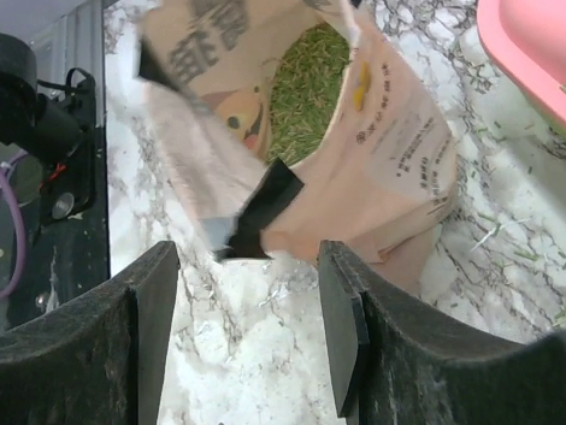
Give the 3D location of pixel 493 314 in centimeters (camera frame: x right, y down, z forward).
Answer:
(12.5, 6.0, 28.7)

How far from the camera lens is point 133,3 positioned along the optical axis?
63.6cm

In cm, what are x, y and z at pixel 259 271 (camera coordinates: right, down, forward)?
(-1.8, 4.5, 36.6)

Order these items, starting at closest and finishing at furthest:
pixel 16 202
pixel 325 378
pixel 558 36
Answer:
pixel 558 36 → pixel 325 378 → pixel 16 202

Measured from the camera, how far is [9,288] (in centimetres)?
46.4

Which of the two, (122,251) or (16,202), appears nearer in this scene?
(122,251)

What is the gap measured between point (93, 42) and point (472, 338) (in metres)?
0.68

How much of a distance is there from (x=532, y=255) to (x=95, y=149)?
1.439 feet

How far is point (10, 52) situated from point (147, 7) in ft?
0.74

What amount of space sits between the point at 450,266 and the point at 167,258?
8.94 inches

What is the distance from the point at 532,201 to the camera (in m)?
0.30

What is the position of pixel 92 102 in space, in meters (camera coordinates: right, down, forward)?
(-0.230, -0.132, 0.557)

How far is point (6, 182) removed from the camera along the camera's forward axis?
1.706 ft

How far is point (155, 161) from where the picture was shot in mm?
472

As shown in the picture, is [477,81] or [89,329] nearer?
[89,329]

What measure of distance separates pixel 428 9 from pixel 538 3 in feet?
0.59

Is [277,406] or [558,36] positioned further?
[277,406]

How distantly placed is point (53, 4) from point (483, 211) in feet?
2.23

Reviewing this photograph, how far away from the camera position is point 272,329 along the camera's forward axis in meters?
0.34

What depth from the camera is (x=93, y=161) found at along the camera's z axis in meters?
0.51

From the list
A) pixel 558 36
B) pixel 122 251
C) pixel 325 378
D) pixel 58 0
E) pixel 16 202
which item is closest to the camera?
pixel 558 36

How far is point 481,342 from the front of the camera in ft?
0.24

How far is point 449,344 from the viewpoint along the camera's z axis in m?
0.07
